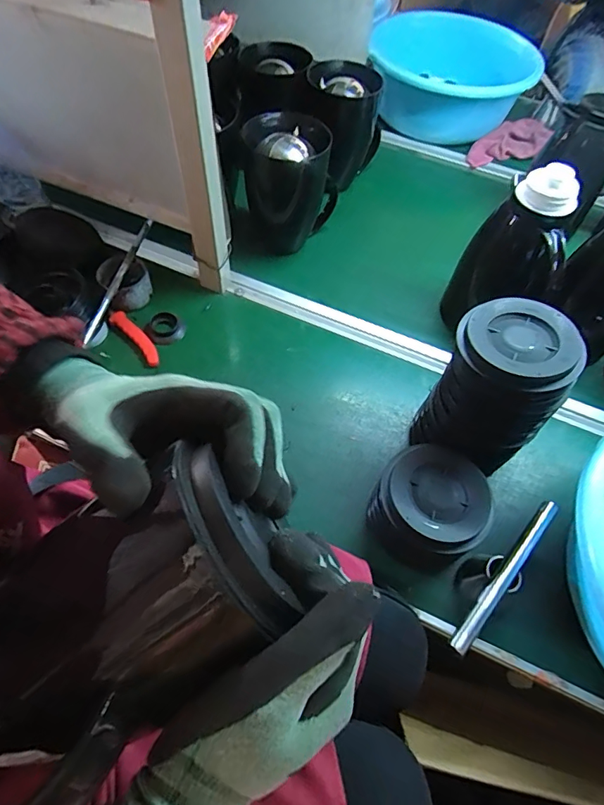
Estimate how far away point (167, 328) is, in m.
0.689
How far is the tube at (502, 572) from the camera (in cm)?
47.4
